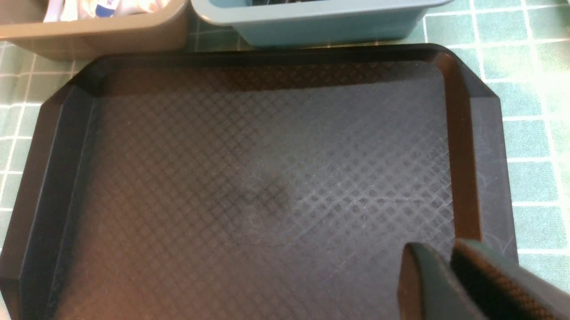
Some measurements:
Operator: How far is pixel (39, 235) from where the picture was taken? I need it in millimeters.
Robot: 370 mm
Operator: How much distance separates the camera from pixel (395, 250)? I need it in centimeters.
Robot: 34.3 cm
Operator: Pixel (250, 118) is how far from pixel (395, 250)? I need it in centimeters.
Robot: 18.5 cm
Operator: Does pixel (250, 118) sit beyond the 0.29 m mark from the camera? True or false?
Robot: True
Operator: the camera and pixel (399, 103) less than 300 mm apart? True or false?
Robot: False
